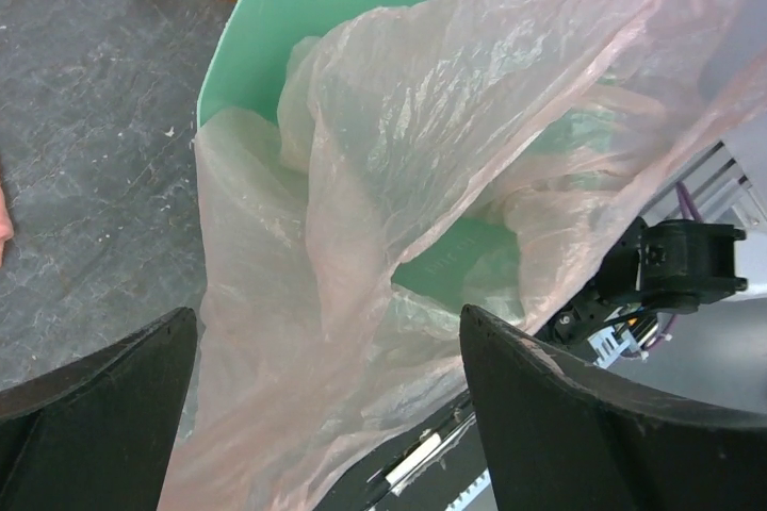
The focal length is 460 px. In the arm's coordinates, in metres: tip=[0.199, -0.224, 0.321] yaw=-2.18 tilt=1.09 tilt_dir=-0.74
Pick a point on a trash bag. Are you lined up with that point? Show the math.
Trash bag: at (489, 127)
Going straight down, the gripper lands at: (293, 324)
Gap right in the picture ~ 0.062 m
Gap up in the picture ~ 0.070 m
Picture right, in the arm's axes = (cos(yaw), sin(yaw)) = (cos(-2.18), sin(-2.18)) = (-0.572, -0.820)
Picture up, in the arm's axes = (-sin(yaw), cos(yaw)) = (0.820, -0.572)
Move = gap right * picture right + gap up * picture up = 0.062 * (-0.572, -0.820) + 0.070 * (0.820, -0.572) = (0.022, -0.091) m
Goal = tip + move = (0.199, -0.224) + (0.022, -0.091) = (0.221, -0.315) m
Length of the move = sqrt(0.022**2 + (-0.091)**2) = 0.094 m
Lined up (within 0.02 m)? 0.094 >= 0.02, so no
